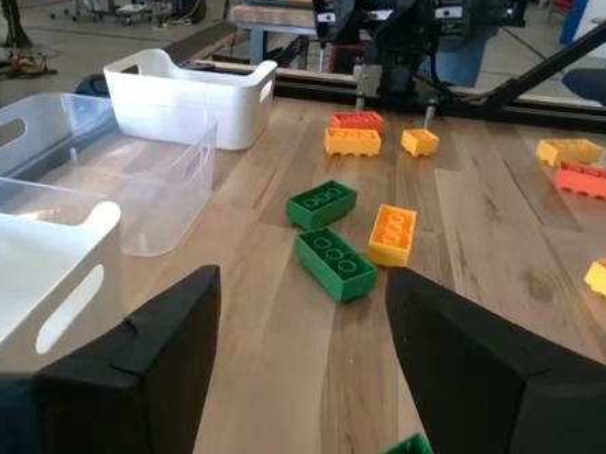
Exercise: find the lateral displacement from the fingertips to the white bin at pixel 233,96. Use cm. Roughly is fine.
Answer:
5 cm to the left
What is the depth value of the white bin at pixel 233,96, in cm? Roughly is fine.
Answer:
50 cm
How far is the green block at pixel 345,274 from my fingertips, in cm? Roughly is fine.
Answer:
21 cm
